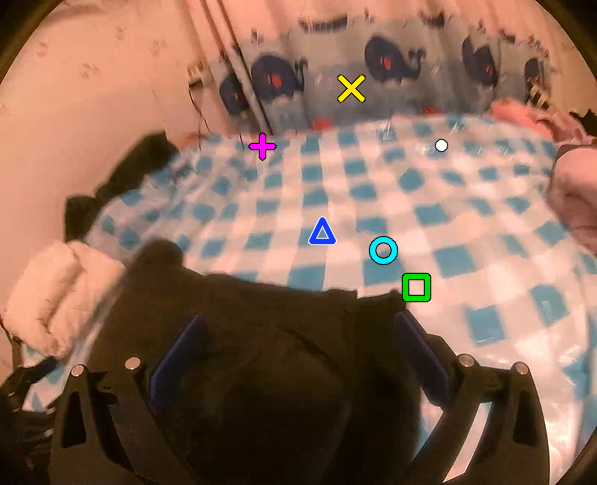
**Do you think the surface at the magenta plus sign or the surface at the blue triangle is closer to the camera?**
The surface at the blue triangle.

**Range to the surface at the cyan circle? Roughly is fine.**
325 mm.

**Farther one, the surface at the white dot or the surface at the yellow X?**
The surface at the yellow X.

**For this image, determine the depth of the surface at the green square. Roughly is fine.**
253 mm.

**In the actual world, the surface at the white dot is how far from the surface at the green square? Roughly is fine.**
444 mm.

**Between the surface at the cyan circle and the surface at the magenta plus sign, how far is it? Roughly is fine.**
589 mm.

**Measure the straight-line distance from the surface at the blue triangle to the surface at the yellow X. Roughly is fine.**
663 mm.

